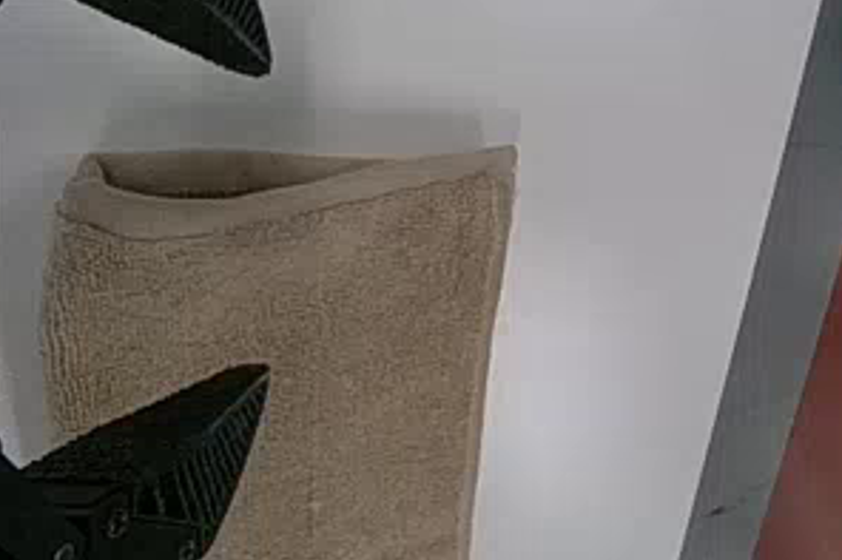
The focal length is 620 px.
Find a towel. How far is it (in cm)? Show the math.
Position in the image: (362, 351)
Edges: (44, 353), (487, 353)
Apparent size = 487 - 44 = 443 px
Physical size ≈ 17.0 cm
Depth = focal length × physical size / apparent size = 620 × 17.0 / 443 = 23.8 cm
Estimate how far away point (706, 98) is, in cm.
31.1
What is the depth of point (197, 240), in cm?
21.2
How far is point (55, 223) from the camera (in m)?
0.192
